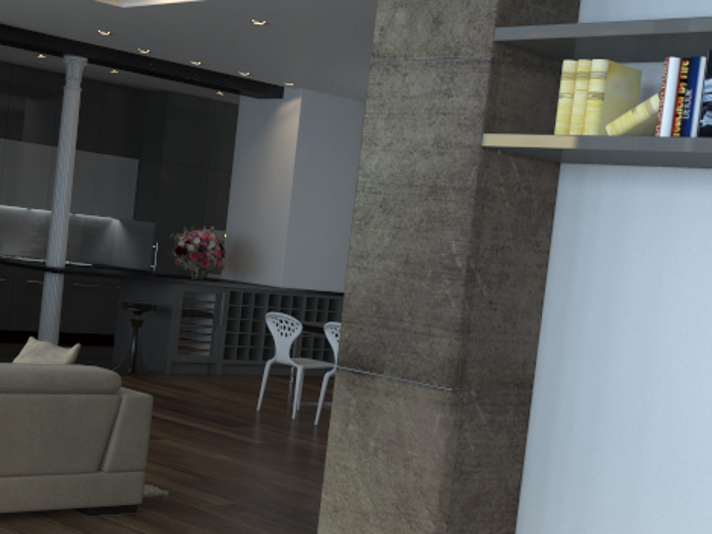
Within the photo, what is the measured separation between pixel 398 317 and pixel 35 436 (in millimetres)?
2458

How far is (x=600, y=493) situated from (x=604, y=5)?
1529 mm

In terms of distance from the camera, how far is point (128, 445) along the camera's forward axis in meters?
6.41

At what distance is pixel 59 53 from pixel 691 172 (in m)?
9.33

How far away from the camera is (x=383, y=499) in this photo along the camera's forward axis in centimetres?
425

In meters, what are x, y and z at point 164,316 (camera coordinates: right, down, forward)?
(-1.87, 0.48, 13.14)

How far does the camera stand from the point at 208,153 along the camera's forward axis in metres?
16.0

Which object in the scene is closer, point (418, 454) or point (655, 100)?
point (655, 100)

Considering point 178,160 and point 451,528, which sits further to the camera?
point 178,160

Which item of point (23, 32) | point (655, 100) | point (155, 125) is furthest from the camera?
point (155, 125)

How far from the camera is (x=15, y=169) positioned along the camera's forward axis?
14.7 meters

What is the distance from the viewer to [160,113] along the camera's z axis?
15643mm

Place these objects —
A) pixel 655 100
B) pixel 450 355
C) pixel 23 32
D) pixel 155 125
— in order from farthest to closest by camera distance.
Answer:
pixel 155 125 → pixel 23 32 → pixel 450 355 → pixel 655 100

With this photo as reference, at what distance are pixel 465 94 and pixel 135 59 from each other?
913 cm

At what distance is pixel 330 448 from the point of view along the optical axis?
14.6ft

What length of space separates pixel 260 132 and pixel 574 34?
35.0ft

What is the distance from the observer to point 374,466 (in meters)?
4.29

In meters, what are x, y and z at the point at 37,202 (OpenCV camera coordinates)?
(-3.54, -0.71, 14.91)

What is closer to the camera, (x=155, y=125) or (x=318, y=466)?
(x=318, y=466)

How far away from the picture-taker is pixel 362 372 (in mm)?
4357

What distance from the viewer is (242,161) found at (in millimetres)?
14560

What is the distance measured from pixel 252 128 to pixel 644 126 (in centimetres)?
1088

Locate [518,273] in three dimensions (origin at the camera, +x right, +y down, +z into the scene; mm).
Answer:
(512, 23, 4266)
